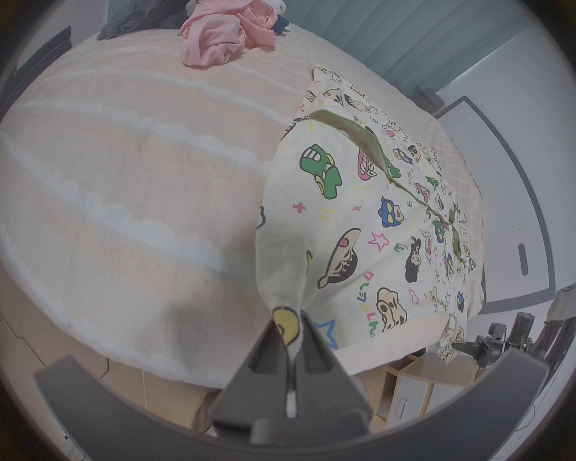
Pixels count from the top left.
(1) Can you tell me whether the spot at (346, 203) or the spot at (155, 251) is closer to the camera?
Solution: The spot at (155, 251)
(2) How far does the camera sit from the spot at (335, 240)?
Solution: 126 millimeters
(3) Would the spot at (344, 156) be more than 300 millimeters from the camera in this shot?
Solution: No
